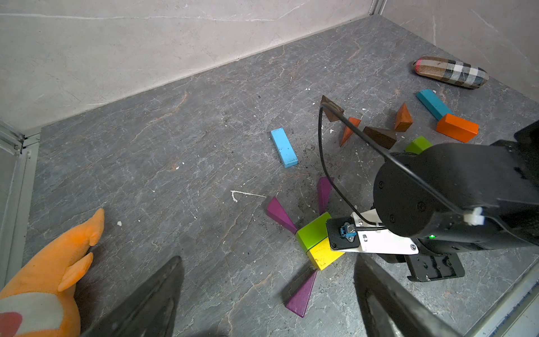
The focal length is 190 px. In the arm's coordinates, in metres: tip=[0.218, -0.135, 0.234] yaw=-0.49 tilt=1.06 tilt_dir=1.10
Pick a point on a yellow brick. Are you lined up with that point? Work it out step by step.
Yellow brick: at (323, 255)
Where the gripper would land, going straight down: (273, 286)
Error right in the picture ≈ 0.075 m
Error up in the picture ≈ 0.036 m
Picture right, in the arm's axes = (cos(yaw), sin(yaw)) = (cos(-0.49), sin(-0.49)) = (0.882, -0.471)
Picture up, in the arm's axes = (-sin(yaw), cos(yaw)) = (0.471, 0.882)
Move = error right × picture right + error up × picture up = 0.075 × (0.882, -0.471) + 0.036 × (0.471, 0.882) = (0.083, -0.004) m
Goal = tip + move = (0.218, -0.135) + (0.083, -0.004) = (0.301, -0.139) m
Length of the move = √(0.083² + (-0.004)²) = 0.083 m
Lined up (within 0.02 m)? 0.083 ≥ 0.02, so no
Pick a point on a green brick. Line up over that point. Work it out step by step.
Green brick: at (313, 230)
Where the gripper would land, going straight down: (273, 286)
Error right in the picture ≈ 0.064 m
Error up in the picture ≈ 0.068 m
Picture right, in the arm's axes = (cos(yaw), sin(yaw)) = (cos(-0.49), sin(-0.49)) = (0.882, -0.471)
Picture up, in the arm's axes = (-sin(yaw), cos(yaw)) = (0.471, 0.882)
Move = error right × picture right + error up × picture up = 0.064 × (0.882, -0.471) + 0.068 × (0.471, 0.882) = (0.088, 0.030) m
Goal = tip + move = (0.218, -0.135) + (0.088, 0.030) = (0.306, -0.105) m
Length of the move = √(0.088² + 0.030²) = 0.093 m
Lined up to begin with (within 0.02 m)? 0.093 ≥ 0.02, so no
